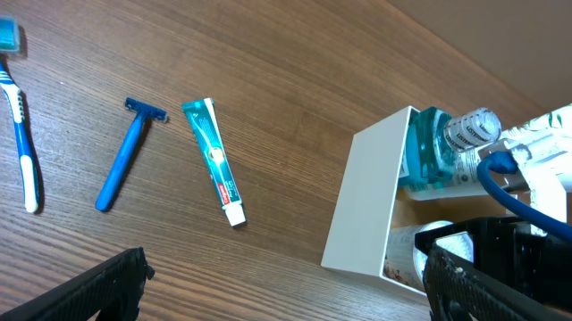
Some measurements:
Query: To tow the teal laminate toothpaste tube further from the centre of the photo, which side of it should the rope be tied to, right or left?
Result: Left
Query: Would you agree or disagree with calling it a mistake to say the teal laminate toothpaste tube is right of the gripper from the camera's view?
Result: Agree
